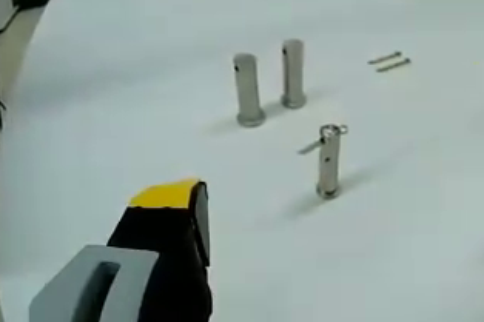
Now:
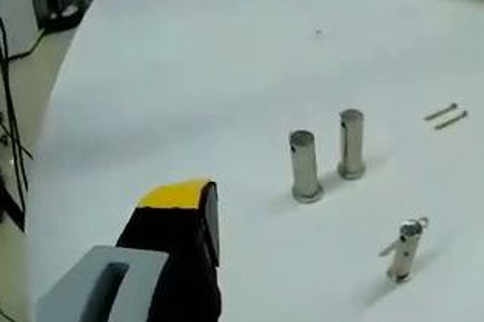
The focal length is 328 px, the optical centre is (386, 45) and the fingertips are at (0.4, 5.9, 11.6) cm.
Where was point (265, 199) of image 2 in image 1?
[210, 123]
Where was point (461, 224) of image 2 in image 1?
[392, 151]
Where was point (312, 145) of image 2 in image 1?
[253, 68]
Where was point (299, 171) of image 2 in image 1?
[242, 95]
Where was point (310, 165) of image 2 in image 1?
[251, 87]
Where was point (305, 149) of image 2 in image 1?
[247, 70]
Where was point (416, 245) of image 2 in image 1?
[338, 150]
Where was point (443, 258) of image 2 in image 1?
[372, 181]
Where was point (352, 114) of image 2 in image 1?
[293, 43]
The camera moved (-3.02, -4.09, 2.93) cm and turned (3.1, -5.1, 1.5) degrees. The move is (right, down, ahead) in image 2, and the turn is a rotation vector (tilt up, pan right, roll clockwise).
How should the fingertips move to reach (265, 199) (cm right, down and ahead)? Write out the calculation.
Match in image 1: (210, 123)
Lens distortion: too large to triangulate
Depth ≈ 24.1 cm
Right of the camera ≈ -10.2 cm
Down from the camera ≈ 13.0 cm
Offset = (right, down, depth) - fingertips = (-10.2, 13.0, 24.1) - (0.4, 5.9, 11.6) = (-10.6, 7.1, 12.5) cm
Between the fingers? no
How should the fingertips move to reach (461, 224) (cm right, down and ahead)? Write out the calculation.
Match in image 1: (392, 151)
Lens distortion: too large to triangulate
Depth ≈ 23.8 cm
Right of the camera ≈ 6.2 cm
Down from the camera ≈ 14.9 cm
Offset = (right, down, depth) - fingertips = (6.2, 14.9, 23.8) - (0.4, 5.9, 11.6) = (5.8, 9.0, 12.2) cm
Between the fingers? no
